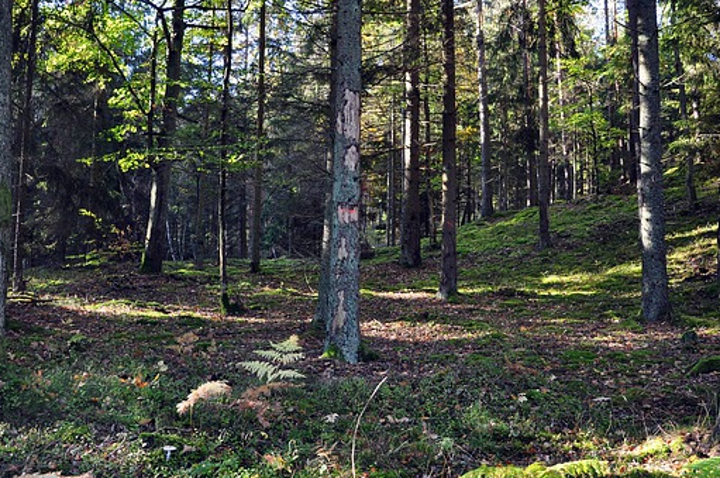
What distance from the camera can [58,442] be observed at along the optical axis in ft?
17.0

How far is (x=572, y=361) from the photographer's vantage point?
8575 millimetres

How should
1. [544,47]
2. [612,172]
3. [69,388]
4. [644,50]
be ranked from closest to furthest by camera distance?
1. [69,388]
2. [644,50]
3. [544,47]
4. [612,172]

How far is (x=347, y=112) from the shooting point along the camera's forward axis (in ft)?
27.6

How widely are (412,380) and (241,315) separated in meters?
7.09

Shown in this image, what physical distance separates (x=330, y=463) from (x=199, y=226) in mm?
19532

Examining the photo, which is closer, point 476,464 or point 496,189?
point 476,464

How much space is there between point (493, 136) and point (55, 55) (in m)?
31.1

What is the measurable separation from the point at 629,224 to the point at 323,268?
49.1ft

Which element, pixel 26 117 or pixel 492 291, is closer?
pixel 26 117

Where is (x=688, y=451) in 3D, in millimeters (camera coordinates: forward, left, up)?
(4899, -2870, -1857)

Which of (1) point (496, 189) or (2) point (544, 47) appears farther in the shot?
(1) point (496, 189)

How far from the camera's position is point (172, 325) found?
12038mm

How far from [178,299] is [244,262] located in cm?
1130

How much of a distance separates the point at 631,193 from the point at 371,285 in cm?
1577

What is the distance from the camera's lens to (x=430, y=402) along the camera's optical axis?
6564 mm

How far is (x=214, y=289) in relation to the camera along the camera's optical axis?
17.8 metres

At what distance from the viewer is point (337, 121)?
8.49 meters

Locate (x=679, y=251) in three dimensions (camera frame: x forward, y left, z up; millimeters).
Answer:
(16992, -9824, -384)

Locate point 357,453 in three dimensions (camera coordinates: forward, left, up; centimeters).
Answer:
(516, 2, -196)

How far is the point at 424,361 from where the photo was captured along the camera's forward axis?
880cm

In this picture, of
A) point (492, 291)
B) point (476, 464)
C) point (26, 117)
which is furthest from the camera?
point (492, 291)

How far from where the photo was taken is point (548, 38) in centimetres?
2097
